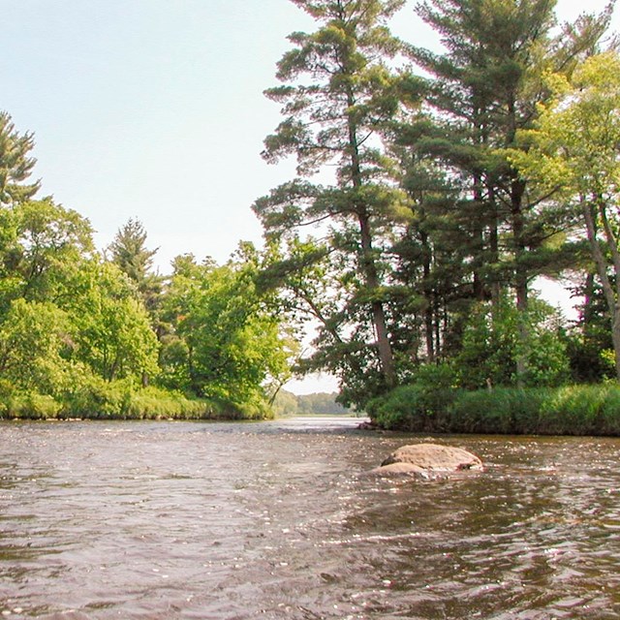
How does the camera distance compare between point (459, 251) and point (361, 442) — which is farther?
point (459, 251)

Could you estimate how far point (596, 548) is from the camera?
6.11m

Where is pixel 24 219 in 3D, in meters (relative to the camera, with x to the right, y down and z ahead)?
(-19.22, -6.10, 45.94)

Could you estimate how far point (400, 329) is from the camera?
1334 inches

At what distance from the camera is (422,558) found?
5840 millimetres

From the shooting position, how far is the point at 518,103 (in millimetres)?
30016

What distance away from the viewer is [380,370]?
32500 millimetres

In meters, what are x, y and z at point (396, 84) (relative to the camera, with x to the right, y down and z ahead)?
(4.02, -10.45, 31.64)

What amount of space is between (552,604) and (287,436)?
20.1 m

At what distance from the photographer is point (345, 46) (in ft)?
109

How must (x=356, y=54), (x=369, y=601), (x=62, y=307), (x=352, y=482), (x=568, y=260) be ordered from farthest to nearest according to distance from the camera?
(x=62, y=307), (x=356, y=54), (x=568, y=260), (x=352, y=482), (x=369, y=601)

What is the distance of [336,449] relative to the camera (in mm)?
17672

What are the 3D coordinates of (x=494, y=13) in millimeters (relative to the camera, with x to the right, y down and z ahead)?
(7911, -12729, 29234)

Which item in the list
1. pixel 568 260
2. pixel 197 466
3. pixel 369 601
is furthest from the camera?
pixel 568 260

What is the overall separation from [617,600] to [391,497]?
459cm

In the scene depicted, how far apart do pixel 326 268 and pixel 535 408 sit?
1608 centimetres

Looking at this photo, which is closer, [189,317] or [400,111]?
[400,111]

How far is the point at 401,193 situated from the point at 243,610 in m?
29.0

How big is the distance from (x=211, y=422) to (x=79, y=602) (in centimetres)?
3524

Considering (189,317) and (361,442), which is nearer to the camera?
(361,442)

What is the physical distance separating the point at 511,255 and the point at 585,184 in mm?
6468

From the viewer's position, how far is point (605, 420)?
21.6 metres

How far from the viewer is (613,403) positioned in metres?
21.4
